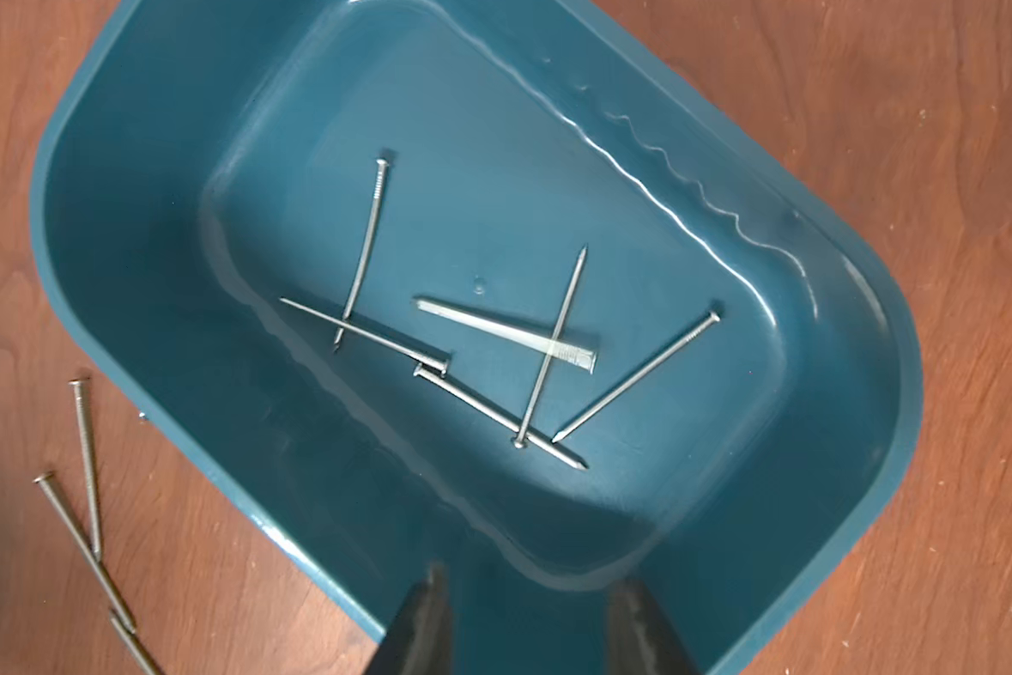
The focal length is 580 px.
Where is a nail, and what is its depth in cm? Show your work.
Location: (48, 477)
Edges: (42, 474), (136, 625)
Span in the image = √((136 - 42)² + (625 - 474)²) = 178 px
Real span ≈ 7.2 cm
Depth = focal length · real span / span in the image = 580 · 7.2 / 178 = 23.5 cm
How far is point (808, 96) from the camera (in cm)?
20.7
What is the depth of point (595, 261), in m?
0.22
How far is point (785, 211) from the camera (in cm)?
15.4
